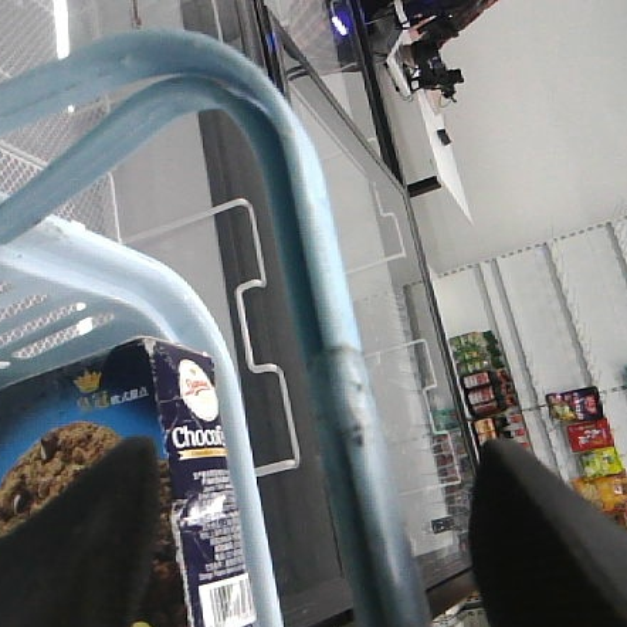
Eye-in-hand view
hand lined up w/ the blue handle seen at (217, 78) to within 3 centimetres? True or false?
false
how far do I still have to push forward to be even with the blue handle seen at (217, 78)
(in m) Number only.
0.031
